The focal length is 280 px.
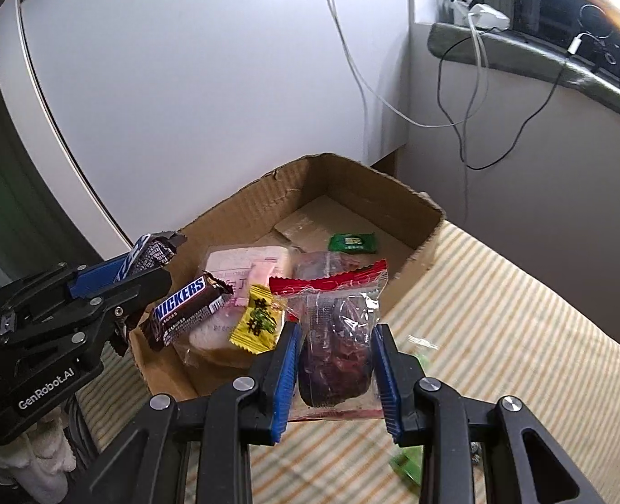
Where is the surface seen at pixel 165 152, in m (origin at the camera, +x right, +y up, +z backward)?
(-0.176, 0.121, -0.292)

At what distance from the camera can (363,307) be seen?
0.108 meters

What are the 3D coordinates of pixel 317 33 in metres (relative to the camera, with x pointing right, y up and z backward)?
(0.003, 0.325, -0.323)

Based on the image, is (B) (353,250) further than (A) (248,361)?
Yes

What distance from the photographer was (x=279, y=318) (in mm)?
183

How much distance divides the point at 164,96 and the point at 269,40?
15.5 centimetres

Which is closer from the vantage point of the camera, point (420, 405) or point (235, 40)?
point (420, 405)

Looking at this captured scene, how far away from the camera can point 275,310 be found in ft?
0.605

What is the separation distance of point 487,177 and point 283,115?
1.459 ft

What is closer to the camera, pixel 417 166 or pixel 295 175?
pixel 295 175

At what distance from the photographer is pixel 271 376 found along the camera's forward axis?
8.1cm

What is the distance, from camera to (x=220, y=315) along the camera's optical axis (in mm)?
203

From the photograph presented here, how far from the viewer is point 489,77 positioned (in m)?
0.366

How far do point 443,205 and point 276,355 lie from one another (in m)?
0.681

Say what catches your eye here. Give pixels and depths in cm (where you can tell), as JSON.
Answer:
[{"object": "cardboard box", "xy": [376, 187], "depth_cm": 26.4}, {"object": "clear dried-fruit packet", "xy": [338, 337]}, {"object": "yellow candy wrapper", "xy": [258, 321], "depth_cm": 17.9}]

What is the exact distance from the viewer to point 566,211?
0.380 metres

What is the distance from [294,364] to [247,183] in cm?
35.0

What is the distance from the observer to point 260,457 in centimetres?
16.4
